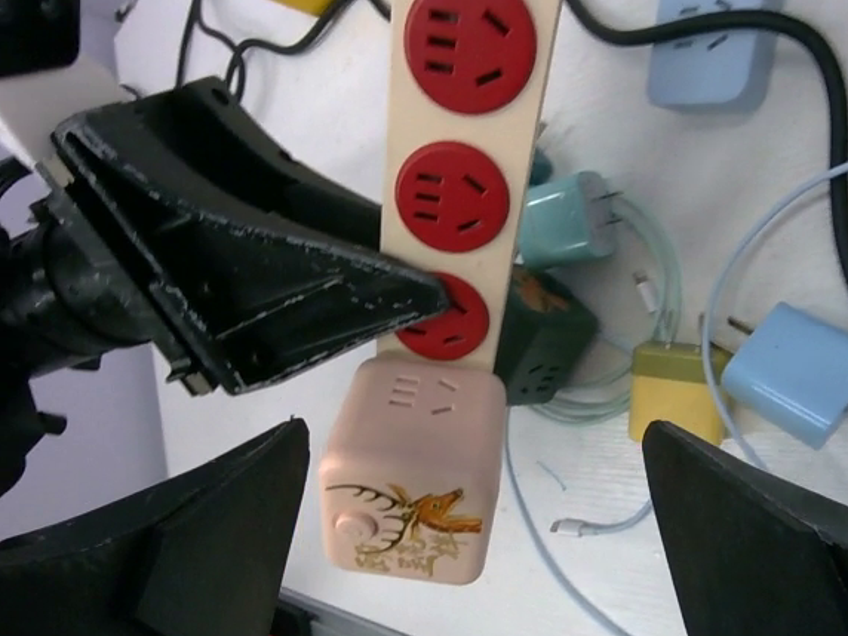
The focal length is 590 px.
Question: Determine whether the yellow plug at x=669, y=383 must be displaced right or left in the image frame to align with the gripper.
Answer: Left.

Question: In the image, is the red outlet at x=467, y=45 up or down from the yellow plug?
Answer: Up.

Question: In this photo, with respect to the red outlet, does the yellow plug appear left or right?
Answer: Right.

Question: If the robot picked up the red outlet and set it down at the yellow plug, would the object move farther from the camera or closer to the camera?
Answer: Farther.

